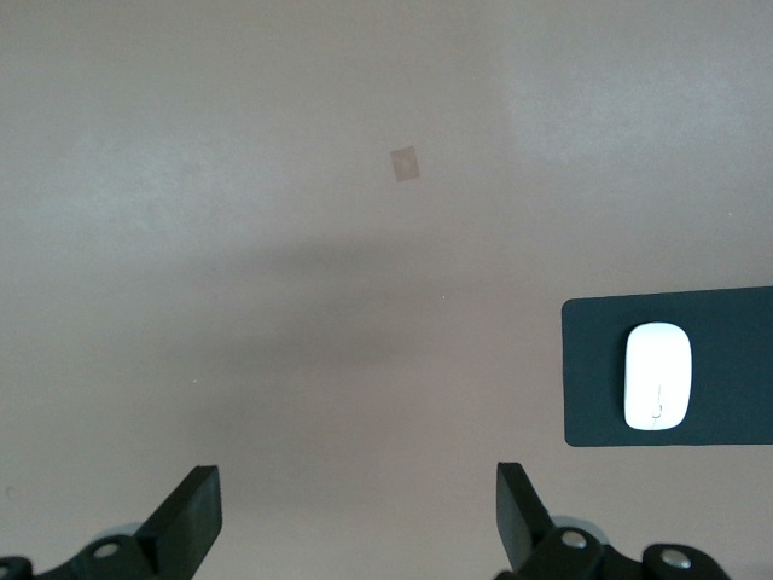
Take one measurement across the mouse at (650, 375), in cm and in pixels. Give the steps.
Physical size ≈ 6.0 cm
Edges: (625, 375), (691, 375)
Apparent size = 691 − 625 = 66 px
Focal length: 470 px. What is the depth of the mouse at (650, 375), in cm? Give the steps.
Depth = focal length × physical size ÷ apparent size = 470 × 6.0 ÷ 66 = 42.7 cm
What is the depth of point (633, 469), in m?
0.493
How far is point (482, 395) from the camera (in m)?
0.497
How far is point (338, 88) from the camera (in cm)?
44.0
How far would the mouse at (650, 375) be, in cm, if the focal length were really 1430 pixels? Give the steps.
Depth = focal length × physical size ÷ apparent size = 1430 × 6.0 ÷ 66 = 130.0 cm
